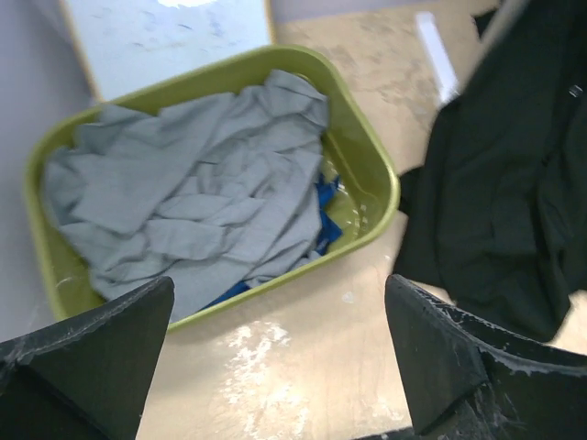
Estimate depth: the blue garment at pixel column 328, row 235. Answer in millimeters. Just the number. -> 500
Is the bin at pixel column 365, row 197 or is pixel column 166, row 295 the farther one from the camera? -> bin at pixel column 365, row 197
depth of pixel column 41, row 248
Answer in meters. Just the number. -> 0.375
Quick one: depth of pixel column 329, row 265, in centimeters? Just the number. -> 52.8
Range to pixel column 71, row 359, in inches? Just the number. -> 3.1
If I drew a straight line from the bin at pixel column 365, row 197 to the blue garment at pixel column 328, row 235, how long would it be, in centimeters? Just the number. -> 7.2
